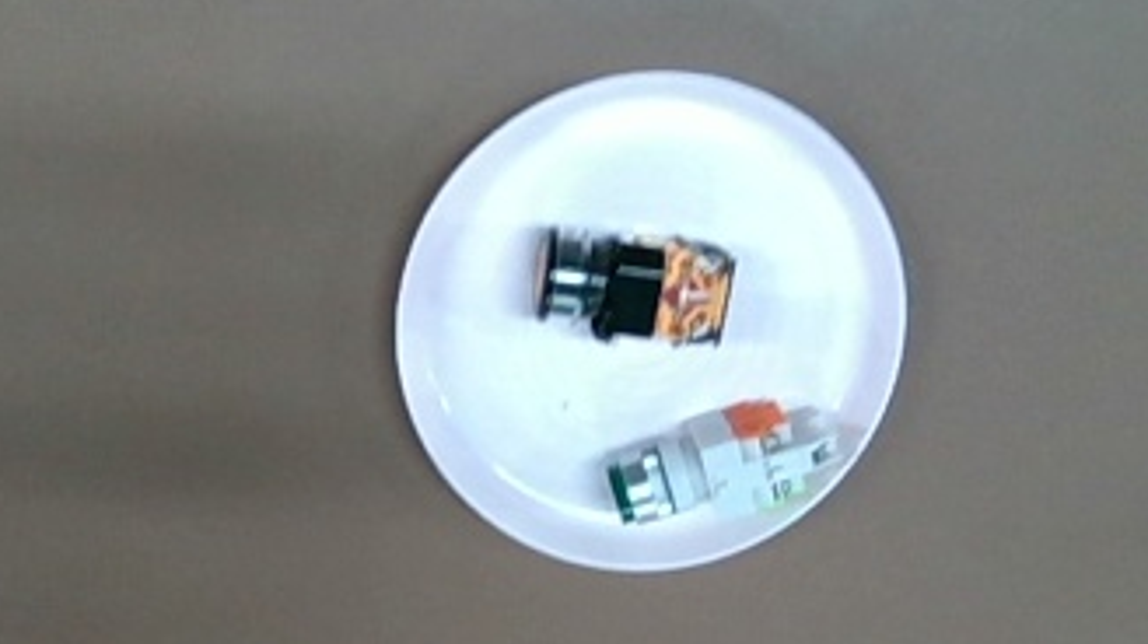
- To pick up the white plate at (x=519, y=400), how wide is it across? Reply in plain English.
- Something like 18.6 centimetres.
